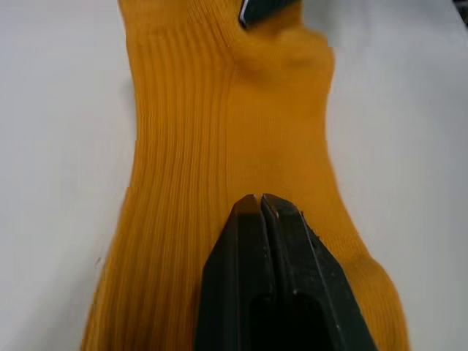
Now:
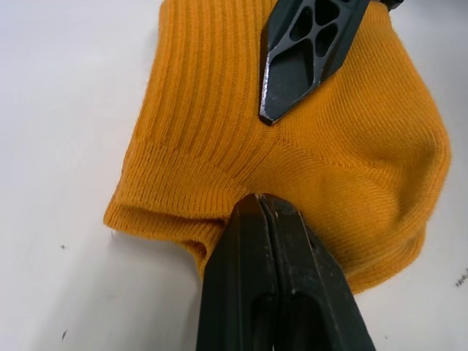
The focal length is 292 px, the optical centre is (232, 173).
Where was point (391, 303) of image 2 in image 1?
out of view
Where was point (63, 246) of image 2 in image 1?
out of view
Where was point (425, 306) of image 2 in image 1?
out of view
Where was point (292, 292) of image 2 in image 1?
on the gripper
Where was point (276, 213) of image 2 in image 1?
on the gripper
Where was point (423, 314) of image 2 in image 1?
out of view
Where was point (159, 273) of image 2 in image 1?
out of view
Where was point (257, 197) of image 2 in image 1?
on the gripper
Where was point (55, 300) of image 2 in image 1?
out of view
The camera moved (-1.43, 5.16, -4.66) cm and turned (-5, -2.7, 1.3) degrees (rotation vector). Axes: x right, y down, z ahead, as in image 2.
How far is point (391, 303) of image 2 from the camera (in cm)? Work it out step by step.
Match in image 1: out of view, so can't triangulate
Depth by eye ~ 8.8 cm
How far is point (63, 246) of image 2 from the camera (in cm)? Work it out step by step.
Match in image 1: out of view, so can't triangulate
Depth by eye ~ 10.0 cm
